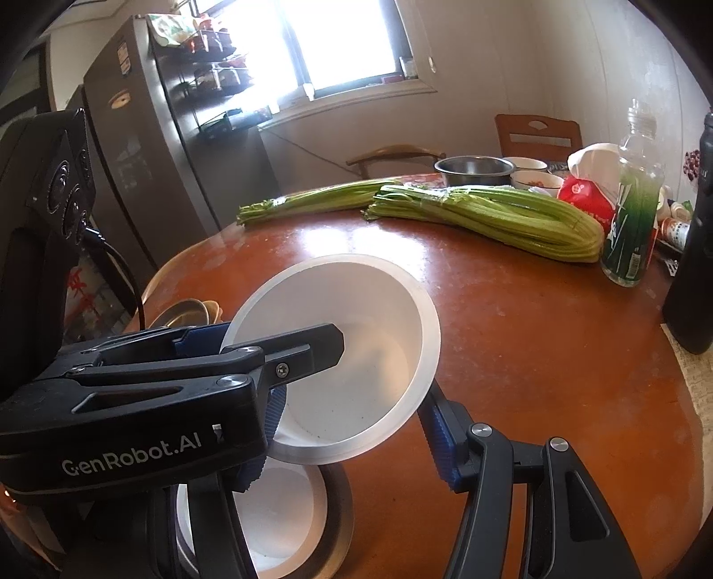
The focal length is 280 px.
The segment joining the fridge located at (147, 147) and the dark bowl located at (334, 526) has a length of 116.8 cm.
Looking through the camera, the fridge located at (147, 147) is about 67.8 cm away.
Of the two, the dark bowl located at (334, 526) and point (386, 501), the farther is point (386, 501).
